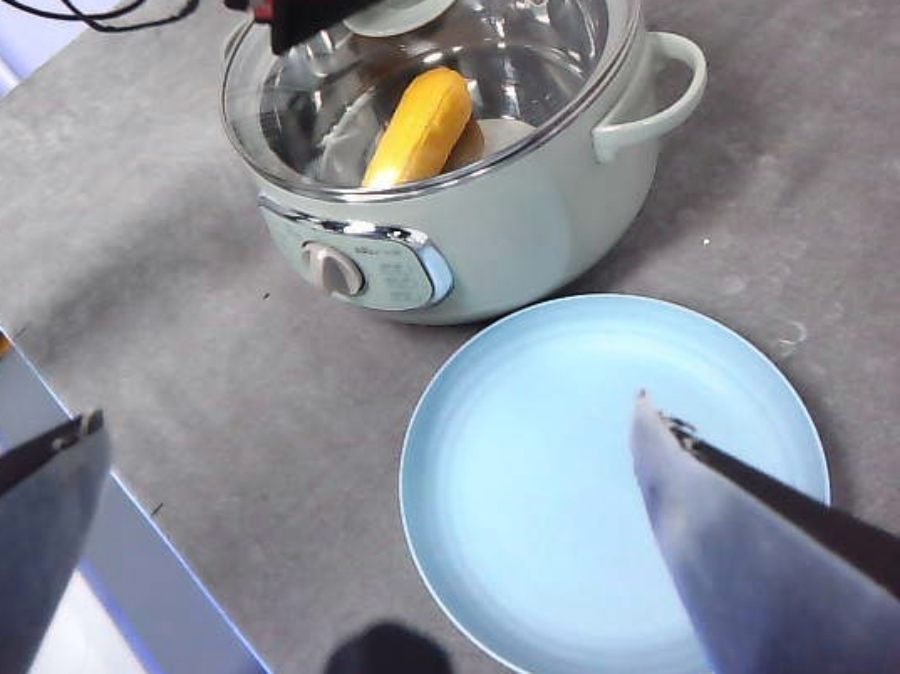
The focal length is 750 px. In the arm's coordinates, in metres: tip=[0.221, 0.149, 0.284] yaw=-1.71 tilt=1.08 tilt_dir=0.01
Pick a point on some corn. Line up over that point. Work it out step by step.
Corn: pixel (414, 129)
Spot straight below the gripper: below the image
Error right in the image ≈ -0.026 m
Error up in the image ≈ 0.305 m
Image right, in the arm's axes = (cos(yaw), sin(yaw)) = (cos(-1.71), sin(-1.71)) = (-0.139, -0.990)
Image up, in the arm's axes = (-sin(yaw), cos(yaw)) = (0.990, -0.139)
Move = error right × image right + error up × image up = -0.026 × (-0.139, -0.990) + 0.305 × (0.990, -0.139) = (0.306, -0.017) m
New position = tip + move = (0.221, 0.149) + (0.306, -0.017) = (0.527, 0.132) m
Length of the move = √(0.306² + (-0.017)²) = 0.306 m
Lined up before moving (within 0.02 m)? 0.306 ≥ 0.02, so no
